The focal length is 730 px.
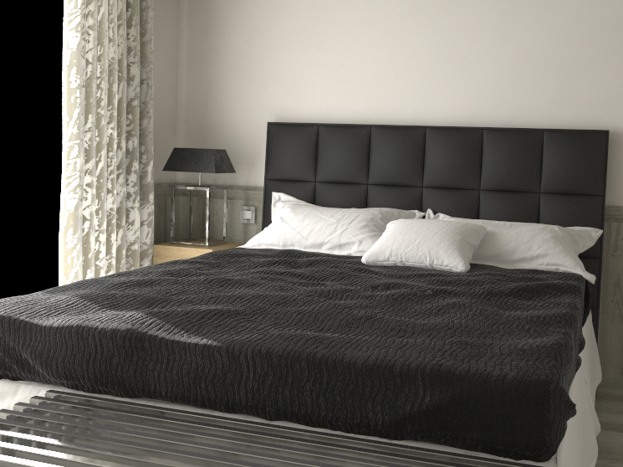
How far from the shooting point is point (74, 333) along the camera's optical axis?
267cm

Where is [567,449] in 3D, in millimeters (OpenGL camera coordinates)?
(827, -701, -2328)

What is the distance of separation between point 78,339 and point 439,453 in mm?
1325

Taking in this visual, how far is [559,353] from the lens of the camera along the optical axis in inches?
91.5

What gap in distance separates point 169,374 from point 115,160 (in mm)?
2726

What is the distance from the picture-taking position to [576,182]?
14.9 ft

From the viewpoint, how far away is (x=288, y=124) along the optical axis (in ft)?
17.6

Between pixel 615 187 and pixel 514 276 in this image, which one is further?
pixel 615 187

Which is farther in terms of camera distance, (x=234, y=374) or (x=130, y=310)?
(x=130, y=310)

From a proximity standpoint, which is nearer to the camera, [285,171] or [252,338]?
[252,338]

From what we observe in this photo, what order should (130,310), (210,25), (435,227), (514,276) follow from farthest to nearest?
(210,25) → (435,227) → (514,276) → (130,310)

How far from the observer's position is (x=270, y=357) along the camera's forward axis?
2.39 metres

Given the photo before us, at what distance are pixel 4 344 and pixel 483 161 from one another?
314 centimetres

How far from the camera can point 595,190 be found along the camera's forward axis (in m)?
4.52

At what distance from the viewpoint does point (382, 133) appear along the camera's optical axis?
16.6 feet

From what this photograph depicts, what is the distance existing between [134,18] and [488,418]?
390 centimetres

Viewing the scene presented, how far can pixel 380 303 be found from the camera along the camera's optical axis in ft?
10.1

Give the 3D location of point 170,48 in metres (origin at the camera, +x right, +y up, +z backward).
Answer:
(-1.07, 1.41, -5.66)

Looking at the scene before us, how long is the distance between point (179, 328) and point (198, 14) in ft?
12.0

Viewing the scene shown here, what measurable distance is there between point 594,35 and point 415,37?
1208 millimetres

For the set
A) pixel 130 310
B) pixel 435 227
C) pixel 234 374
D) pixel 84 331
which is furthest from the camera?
pixel 435 227

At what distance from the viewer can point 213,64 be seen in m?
5.65

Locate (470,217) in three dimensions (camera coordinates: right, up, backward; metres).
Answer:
(1.07, 0.11, -4.83)
